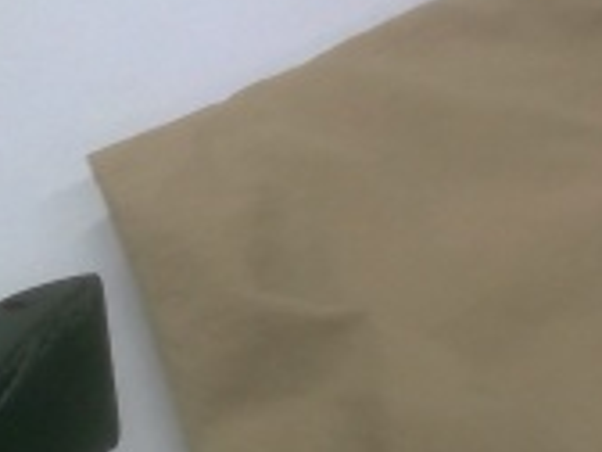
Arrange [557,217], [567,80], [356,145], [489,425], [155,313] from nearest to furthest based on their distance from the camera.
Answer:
1. [489,425]
2. [155,313]
3. [557,217]
4. [356,145]
5. [567,80]

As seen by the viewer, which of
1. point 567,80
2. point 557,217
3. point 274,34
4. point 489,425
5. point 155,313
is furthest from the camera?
point 274,34

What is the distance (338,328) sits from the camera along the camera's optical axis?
0.194m

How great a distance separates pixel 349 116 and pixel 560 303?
0.094m

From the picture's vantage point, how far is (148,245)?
0.213 m

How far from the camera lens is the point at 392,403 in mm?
177

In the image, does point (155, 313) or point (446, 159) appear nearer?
point (155, 313)

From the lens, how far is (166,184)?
9.09 inches

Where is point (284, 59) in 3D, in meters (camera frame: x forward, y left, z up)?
(0.292, 0.005, 0.061)

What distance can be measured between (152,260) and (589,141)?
0.143 metres

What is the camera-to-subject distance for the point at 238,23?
30.8cm

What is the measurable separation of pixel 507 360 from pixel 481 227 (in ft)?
0.152

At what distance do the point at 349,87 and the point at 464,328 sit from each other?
10.4cm

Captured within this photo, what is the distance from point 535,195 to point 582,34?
0.299 feet

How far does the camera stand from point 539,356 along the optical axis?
191mm

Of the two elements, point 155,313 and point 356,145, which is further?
point 356,145

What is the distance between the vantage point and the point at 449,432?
171mm

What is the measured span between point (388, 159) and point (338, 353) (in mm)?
76

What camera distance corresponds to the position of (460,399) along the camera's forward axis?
7.05 inches

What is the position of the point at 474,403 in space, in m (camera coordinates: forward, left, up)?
(0.178, -0.041, -0.042)

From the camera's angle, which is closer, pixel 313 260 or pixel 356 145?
pixel 313 260

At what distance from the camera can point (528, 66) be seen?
276 mm

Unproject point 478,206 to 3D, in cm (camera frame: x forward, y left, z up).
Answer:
(22.9, -5.3, 0.6)
